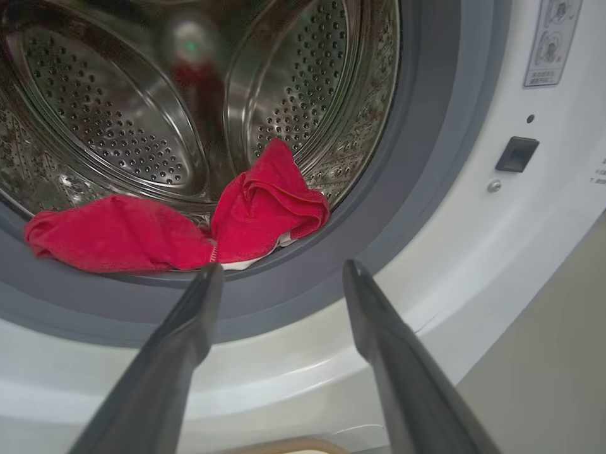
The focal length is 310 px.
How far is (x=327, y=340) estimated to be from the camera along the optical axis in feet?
0.86

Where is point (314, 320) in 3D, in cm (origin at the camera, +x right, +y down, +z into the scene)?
(0.9, 7.5, 24.8)

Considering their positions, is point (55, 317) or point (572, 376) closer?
point (55, 317)

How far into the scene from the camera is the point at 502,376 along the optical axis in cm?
60.2

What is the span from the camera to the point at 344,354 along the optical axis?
0.27m

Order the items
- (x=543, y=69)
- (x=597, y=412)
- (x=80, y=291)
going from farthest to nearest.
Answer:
(x=597, y=412) > (x=80, y=291) > (x=543, y=69)

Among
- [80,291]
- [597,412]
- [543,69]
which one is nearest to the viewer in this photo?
[543,69]

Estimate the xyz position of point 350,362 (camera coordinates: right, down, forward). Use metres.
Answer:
(0.041, 0.118, 0.273)

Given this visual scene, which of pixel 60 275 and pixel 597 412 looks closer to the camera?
pixel 60 275

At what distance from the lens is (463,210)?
0.21 meters

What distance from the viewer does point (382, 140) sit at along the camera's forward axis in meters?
0.21

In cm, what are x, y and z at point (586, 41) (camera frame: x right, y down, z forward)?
(14.7, -9.6, 16.0)

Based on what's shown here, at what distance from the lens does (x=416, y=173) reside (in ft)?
0.62

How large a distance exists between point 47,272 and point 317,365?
0.724ft

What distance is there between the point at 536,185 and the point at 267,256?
19.9 cm

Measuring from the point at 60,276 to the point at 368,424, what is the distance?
0.34 meters

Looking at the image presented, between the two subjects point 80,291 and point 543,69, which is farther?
point 80,291

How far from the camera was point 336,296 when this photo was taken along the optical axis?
0.24 metres

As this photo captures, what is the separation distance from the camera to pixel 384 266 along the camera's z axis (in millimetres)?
229

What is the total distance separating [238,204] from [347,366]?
6.60 inches

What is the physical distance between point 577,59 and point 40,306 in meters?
0.34

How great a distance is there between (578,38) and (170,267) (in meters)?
0.30

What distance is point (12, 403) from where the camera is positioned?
0.20m
